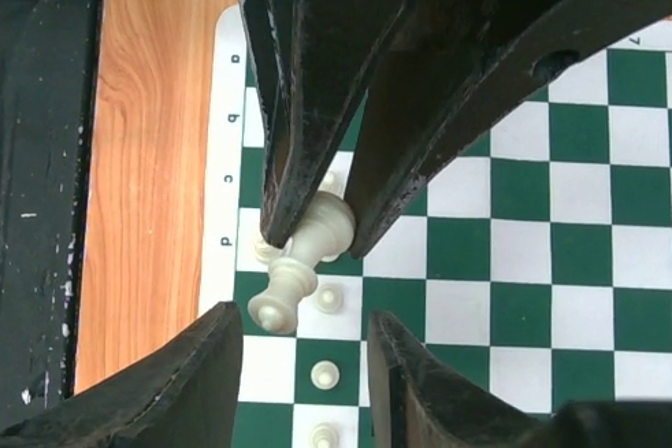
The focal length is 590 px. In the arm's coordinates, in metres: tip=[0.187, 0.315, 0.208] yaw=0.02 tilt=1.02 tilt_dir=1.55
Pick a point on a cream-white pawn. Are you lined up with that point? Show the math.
Cream-white pawn: pixel (325, 232)
Where the gripper would land, going straight down: (301, 319)
Offset right in the picture ≈ 0.006 m
Offset up in the picture ≈ 0.022 m
Picture right, in the arm's axes = (cos(yaw), sin(yaw)) = (cos(0.02), sin(0.02)) = (1.000, 0.020)
Picture up, in the arm's axes = (-sin(yaw), cos(yaw)) = (-0.020, 1.000)
Move = offset right · picture right + offset up · picture up = 0.006 · (1.000, 0.020) + 0.022 · (-0.020, 1.000) = (0.006, 0.022) m
Goal = tip + move = (0.187, 0.315) + (0.006, 0.022) = (0.193, 0.337) m
Length of the move = √(0.006² + 0.022²) = 0.023 m
Lined up (within 0.02 m)? 0.023 ≥ 0.02, so no
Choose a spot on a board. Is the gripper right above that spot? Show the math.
Board: pixel (567, 266)
Where the gripper would land, going straight down: (301, 319)
Offset right in the picture ≈ 0.159 m
Offset up in the picture ≈ 0.035 m
Picture right, in the arm's axes = (cos(yaw), sin(yaw)) = (cos(0.02), sin(0.02)) = (1.000, 0.020)
Picture up, in the arm's axes = (-sin(yaw), cos(yaw)) = (-0.020, 1.000)
Move = offset right · picture right + offset up · picture up = 0.159 · (1.000, 0.020) + 0.035 · (-0.020, 1.000) = (0.158, 0.038) m
Goal = tip + move = (0.187, 0.315) + (0.158, 0.038) = (0.345, 0.353) m
Length of the move = √(0.158² + 0.038²) = 0.163 m
Lined up (within 0.02 m)? 0.163 ≥ 0.02, so no
